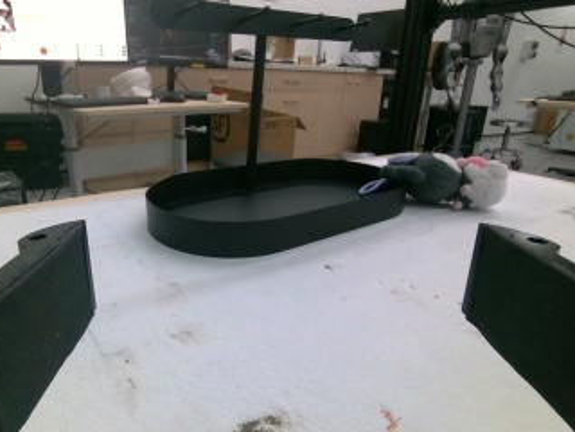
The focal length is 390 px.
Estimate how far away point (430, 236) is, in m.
0.36
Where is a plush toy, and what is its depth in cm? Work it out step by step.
Position in the image: (462, 182)
Opposite edges: (432, 202), (437, 153)
Apparent span = sqrt((437 - 432)^2 + (202 - 153)^2) = 49 px
Physical span: about 5.3 cm
Distance = focal length * physical span / apparent span = 390 * 5.3 / 49 = 42.2 cm
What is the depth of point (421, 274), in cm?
28.8
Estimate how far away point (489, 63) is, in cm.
374.0
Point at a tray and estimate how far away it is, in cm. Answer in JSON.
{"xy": [238, 211], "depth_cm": 40.4}
